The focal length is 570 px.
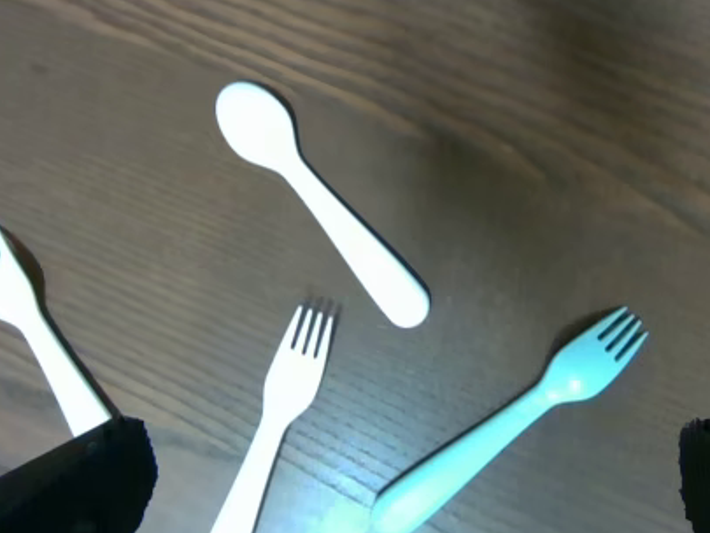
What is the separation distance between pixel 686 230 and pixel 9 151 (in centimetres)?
35.9

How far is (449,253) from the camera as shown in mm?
282

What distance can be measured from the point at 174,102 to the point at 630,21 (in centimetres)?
24.5

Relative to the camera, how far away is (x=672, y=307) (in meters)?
0.263

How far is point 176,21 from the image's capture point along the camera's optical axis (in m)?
0.318

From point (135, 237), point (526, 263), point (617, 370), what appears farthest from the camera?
point (135, 237)

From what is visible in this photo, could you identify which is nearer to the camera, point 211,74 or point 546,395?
point 546,395

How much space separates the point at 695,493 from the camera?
0.285ft

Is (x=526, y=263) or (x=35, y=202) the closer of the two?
(x=526, y=263)

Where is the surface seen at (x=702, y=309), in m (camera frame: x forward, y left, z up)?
(0.260, -0.168, -0.021)

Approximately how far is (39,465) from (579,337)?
23.5cm

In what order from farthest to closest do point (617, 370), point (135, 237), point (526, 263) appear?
point (135, 237) → point (526, 263) → point (617, 370)

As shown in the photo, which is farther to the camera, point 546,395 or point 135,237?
point 135,237

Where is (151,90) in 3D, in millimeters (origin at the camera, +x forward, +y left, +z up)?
(316, 109, 96)

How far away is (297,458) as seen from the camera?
285mm

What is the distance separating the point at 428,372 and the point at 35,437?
8.03 inches

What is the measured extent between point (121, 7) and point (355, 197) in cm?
17.2

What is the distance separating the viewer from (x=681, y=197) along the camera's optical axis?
0.874 ft

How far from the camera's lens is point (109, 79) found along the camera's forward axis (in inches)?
12.63

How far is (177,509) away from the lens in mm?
292

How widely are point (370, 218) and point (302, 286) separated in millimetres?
49

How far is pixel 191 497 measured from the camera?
0.292m

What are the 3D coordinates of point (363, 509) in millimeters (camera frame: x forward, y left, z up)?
(278, -5, -117)
